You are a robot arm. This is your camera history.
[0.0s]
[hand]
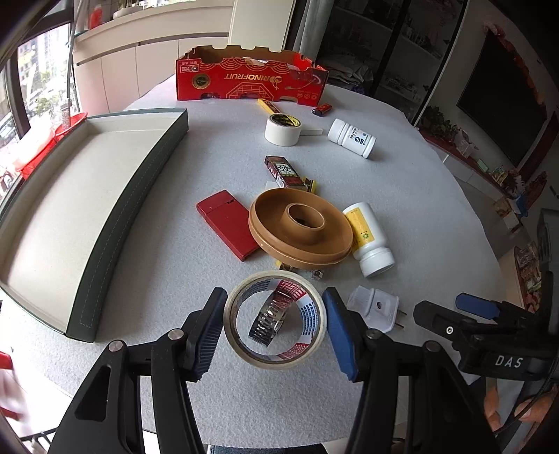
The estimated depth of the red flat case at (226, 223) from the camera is 17.5 cm.
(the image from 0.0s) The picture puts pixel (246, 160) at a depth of 24.0 cm.
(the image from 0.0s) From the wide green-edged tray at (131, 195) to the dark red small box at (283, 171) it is 14.9 cm.
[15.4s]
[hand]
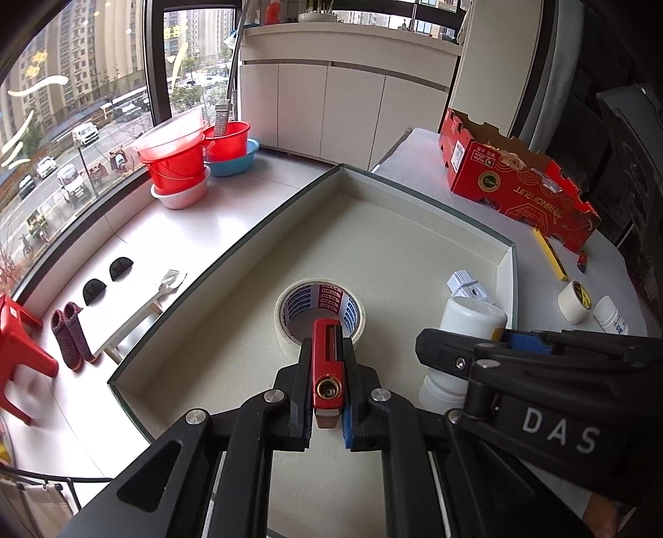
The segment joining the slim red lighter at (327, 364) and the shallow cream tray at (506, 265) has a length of 21.7 cm.
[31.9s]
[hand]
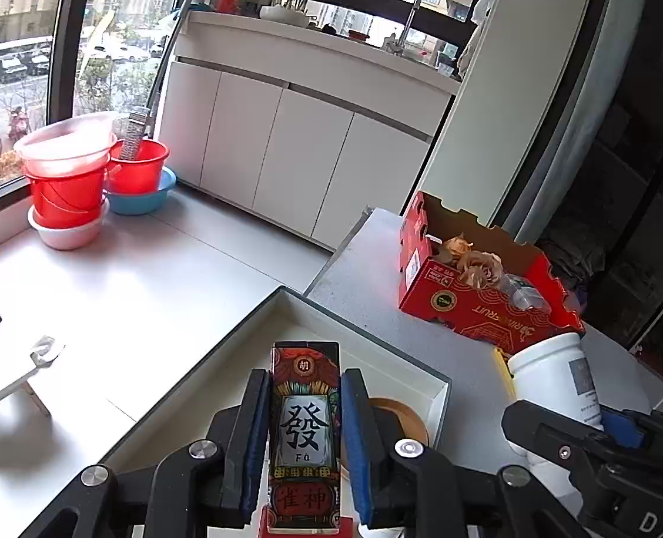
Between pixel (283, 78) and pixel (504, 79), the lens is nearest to pixel (504, 79).
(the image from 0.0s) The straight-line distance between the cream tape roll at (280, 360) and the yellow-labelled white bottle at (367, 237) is 12.0 cm.
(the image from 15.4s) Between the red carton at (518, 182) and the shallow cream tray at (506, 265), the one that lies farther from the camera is the red carton.
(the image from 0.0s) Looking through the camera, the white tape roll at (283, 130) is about 25.1 cm away.
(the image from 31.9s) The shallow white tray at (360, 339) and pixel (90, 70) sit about 149.6 cm from each other.
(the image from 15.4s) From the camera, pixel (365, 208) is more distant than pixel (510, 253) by 5.9 cm.
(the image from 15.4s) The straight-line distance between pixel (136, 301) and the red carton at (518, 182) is 84.5 cm.
